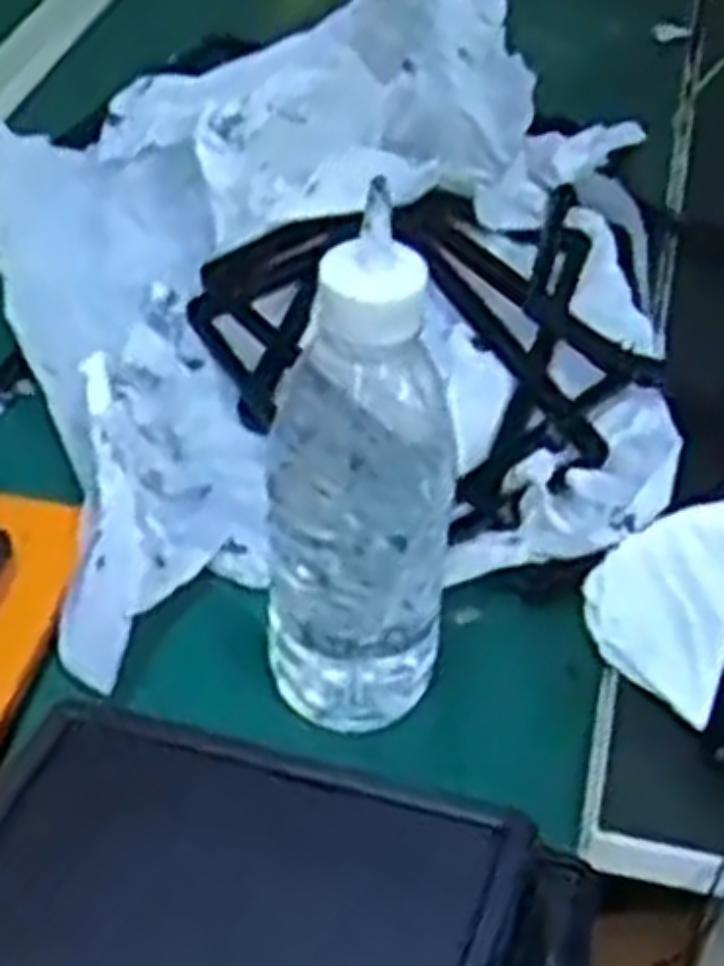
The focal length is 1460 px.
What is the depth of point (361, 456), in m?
0.462
